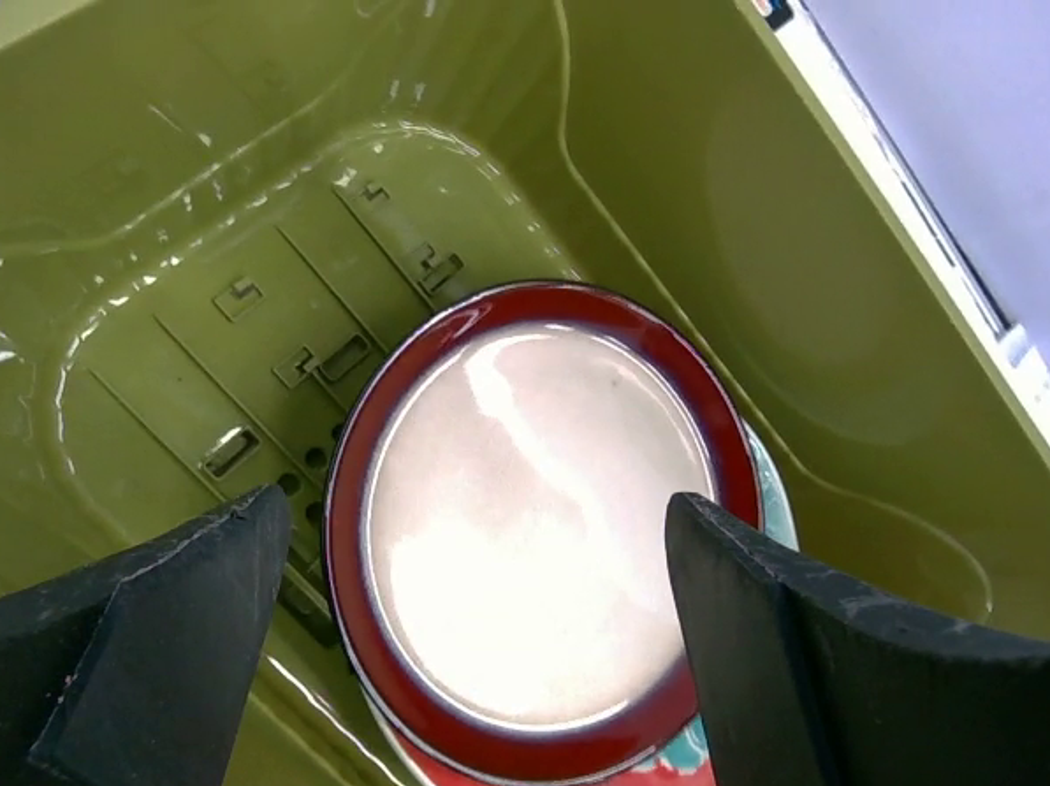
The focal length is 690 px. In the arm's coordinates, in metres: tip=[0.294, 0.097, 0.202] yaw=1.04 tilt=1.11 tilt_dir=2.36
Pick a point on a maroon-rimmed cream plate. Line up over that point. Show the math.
Maroon-rimmed cream plate: at (482, 742)
Going straight down, the gripper lands at: (352, 522)
Error right in the picture ≈ 0.052 m
Error up in the picture ≈ -0.080 m
Picture right, in the arm's axes = (cos(yaw), sin(yaw)) = (cos(1.04), sin(1.04)) = (0.506, 0.862)
Picture up, in the arm's axes = (-sin(yaw), cos(yaw)) = (-0.862, 0.506)
Move = error right × picture right + error up × picture up = 0.052 × (0.506, 0.862) + (-0.080) × (-0.862, 0.506) = (0.095, 0.004) m
Goal = tip + move = (0.294, 0.097) + (0.095, 0.004) = (0.389, 0.101) m
Length of the move = √(0.095² + 0.004²) = 0.095 m
Already lined up (within 0.02 m)? 0.095 ≥ 0.02, so no
